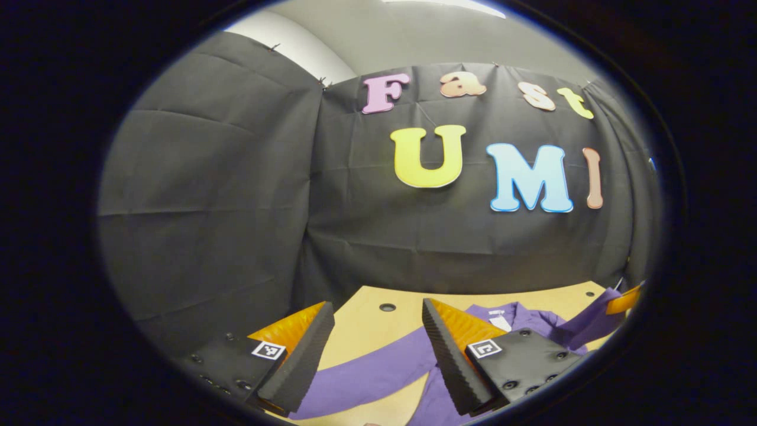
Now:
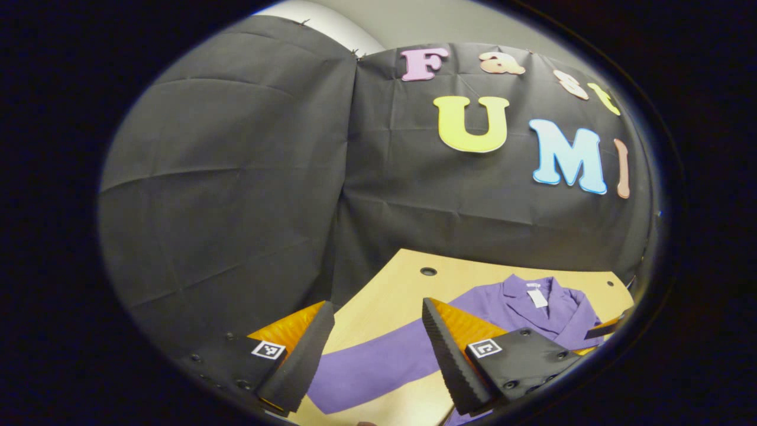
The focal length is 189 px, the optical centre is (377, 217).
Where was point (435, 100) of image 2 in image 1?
[392, 134]
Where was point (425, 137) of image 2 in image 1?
[382, 175]
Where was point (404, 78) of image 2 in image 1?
[365, 110]
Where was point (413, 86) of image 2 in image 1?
[373, 118]
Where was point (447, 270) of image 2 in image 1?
[406, 305]
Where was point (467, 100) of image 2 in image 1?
[423, 132]
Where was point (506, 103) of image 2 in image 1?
[463, 130]
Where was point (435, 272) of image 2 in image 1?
[394, 307]
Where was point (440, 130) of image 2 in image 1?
[395, 167]
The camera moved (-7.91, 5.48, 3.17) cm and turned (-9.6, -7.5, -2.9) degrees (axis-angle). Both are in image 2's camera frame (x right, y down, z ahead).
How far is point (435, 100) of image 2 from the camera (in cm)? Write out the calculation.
In image 1: (392, 134)
Lens distortion: too large to triangulate
Estimated depth ≈ 76.7 cm
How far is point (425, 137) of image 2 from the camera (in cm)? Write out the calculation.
In image 1: (382, 175)
Lens distortion: too large to triangulate
Estimated depth ≈ 81.6 cm
